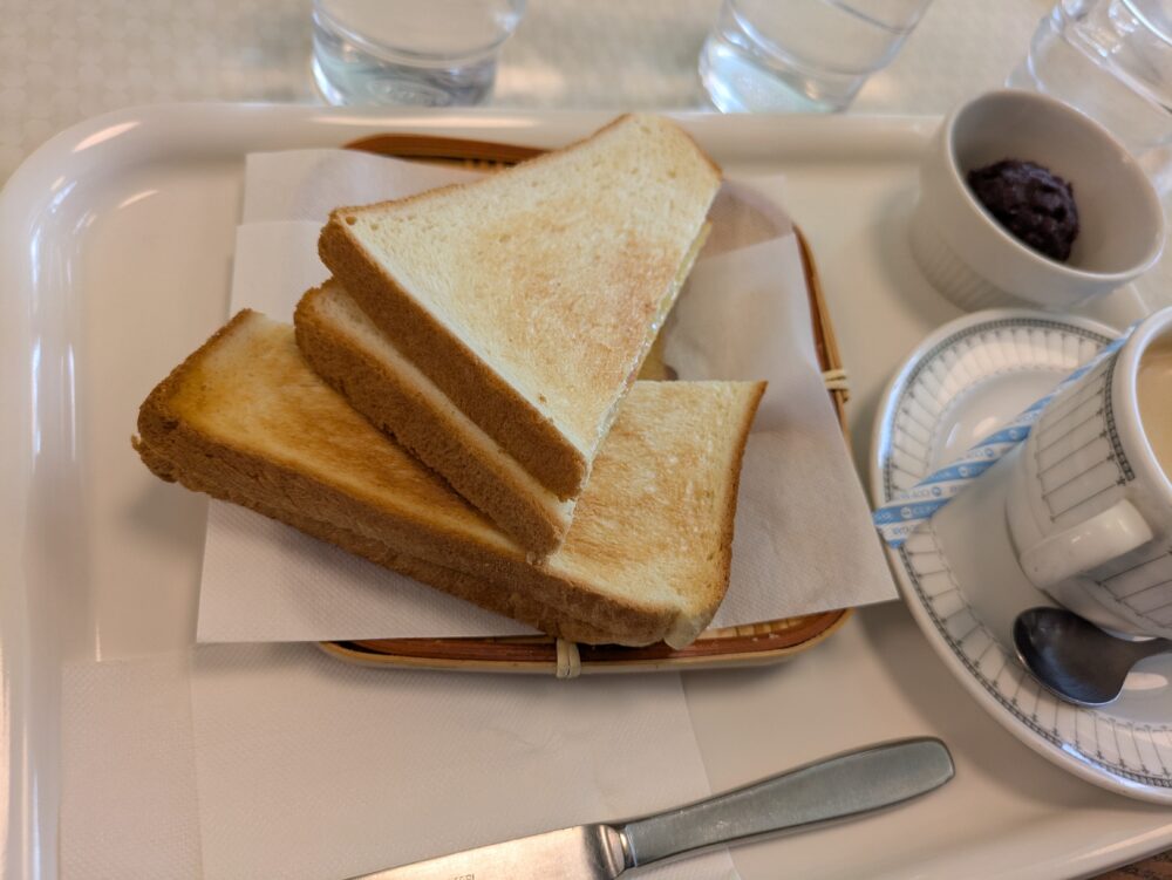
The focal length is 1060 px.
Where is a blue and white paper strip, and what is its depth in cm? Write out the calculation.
Position in the image: (969, 464)
Opposite edges: (880, 534), (1129, 335)
Size in the image = √((1129 − 880)² + (534 − 335)²) = 319 px
Physical size ≈ 8.7 cm
Depth = focal length × physical size / size in the image = 1060 × 8.7 / 319 = 28.9 cm
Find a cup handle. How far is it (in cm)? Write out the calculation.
Position in the image: (1085, 545)
Opposite edges: (1026, 572), (1144, 519)
Size in the image = √((1144 − 1026)² + (572 − 519)²) = 129 px
Physical size ≈ 3.1 cm
Depth = focal length × physical size / size in the image = 1060 × 3.1 / 129 = 25.5 cm
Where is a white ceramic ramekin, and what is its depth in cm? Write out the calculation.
Position in the image: (992, 247)
Opposite edges: (919, 193), (1163, 222)
Size in the image = √((1163 − 919)² + (222 − 193)²) = 246 px
Physical size ≈ 7.9 cm
Depth = focal length × physical size / size in the image = 1060 × 7.9 / 246 = 34.0 cm
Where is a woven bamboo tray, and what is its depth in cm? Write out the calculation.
Position in the image: (601, 655)
Opposite edges: (512, 144), (634, 669)
Size in the image = √((634 − 512)² + (669 − 144)²) = 539 px
Physical size ≈ 13.4 cm
Depth = focal length × physical size / size in the image = 1060 × 13.4 / 539 = 26.4 cm
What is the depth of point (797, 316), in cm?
31.3
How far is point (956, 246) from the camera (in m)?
0.337
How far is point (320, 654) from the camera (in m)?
0.256
